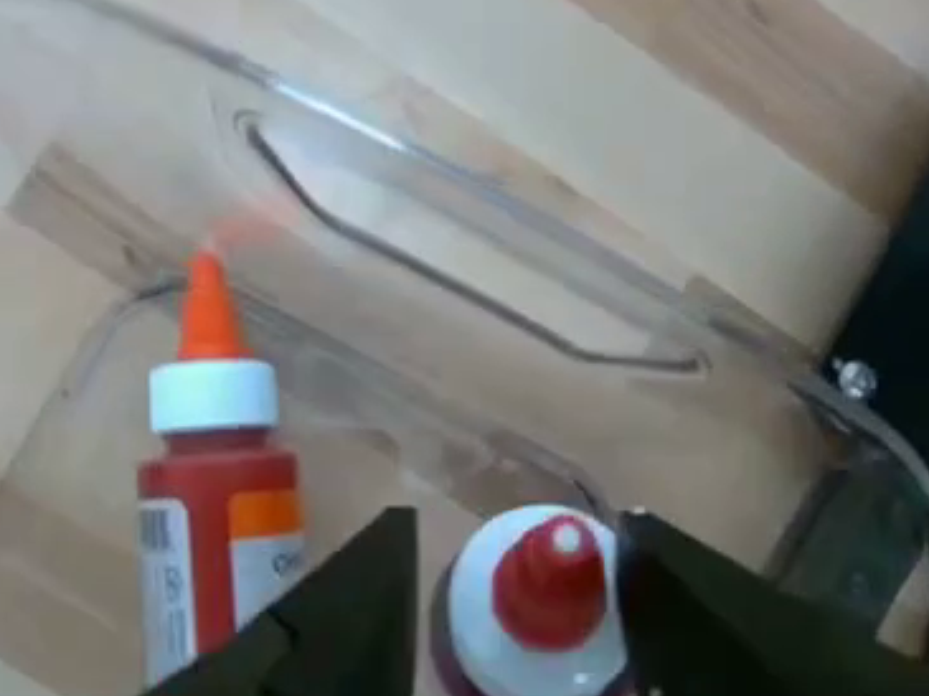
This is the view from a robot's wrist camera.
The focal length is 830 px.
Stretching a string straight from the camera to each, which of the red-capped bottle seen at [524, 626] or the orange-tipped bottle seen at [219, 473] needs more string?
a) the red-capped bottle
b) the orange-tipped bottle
b
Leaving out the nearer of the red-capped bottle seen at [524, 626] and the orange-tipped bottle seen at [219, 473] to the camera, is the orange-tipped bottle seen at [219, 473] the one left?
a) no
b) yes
b
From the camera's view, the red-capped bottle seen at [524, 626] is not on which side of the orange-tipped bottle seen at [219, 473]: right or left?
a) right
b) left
b
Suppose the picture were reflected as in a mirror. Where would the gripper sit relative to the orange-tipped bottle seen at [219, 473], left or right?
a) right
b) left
b
